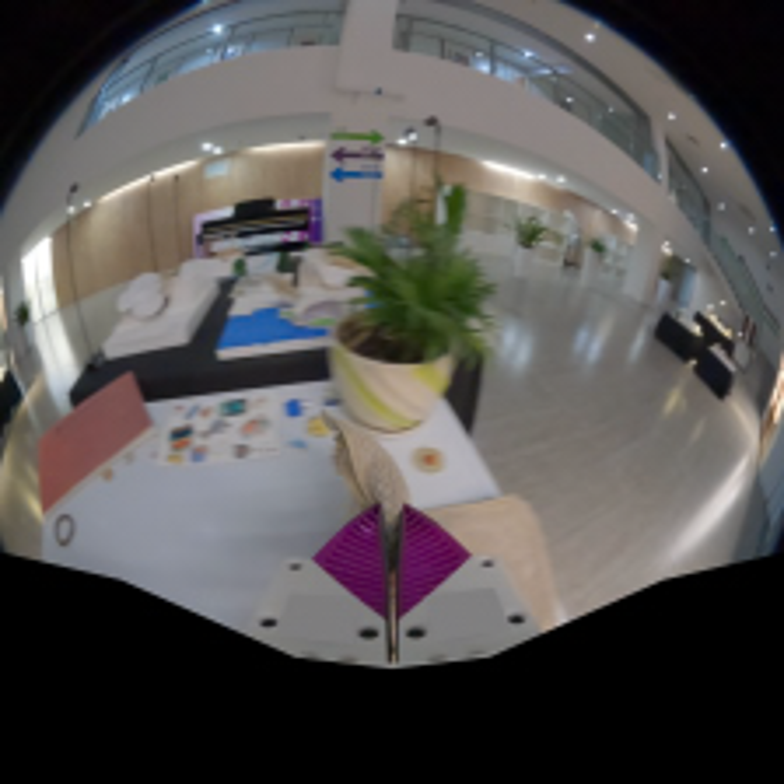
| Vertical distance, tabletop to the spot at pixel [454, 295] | 0.23m |
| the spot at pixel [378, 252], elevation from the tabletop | 0.26m |
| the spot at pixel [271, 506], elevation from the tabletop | 0.00m |
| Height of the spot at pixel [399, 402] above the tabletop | 0.09m |
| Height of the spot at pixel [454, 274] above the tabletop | 0.25m |
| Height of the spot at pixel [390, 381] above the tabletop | 0.13m |
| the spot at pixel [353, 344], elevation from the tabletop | 0.13m |
